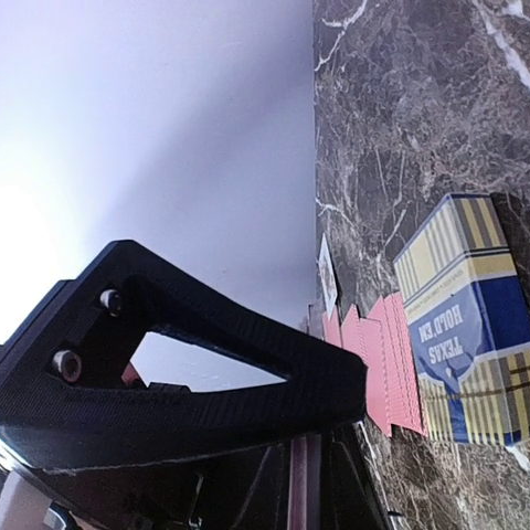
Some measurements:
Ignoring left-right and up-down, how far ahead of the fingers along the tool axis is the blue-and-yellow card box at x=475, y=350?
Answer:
about 3.3 cm
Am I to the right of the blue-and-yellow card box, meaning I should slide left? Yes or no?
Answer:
no
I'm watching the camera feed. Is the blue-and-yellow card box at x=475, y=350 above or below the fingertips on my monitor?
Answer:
above
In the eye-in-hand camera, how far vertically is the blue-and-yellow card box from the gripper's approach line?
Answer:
up: 1.0 cm
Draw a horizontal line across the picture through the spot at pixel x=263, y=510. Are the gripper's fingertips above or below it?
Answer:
above
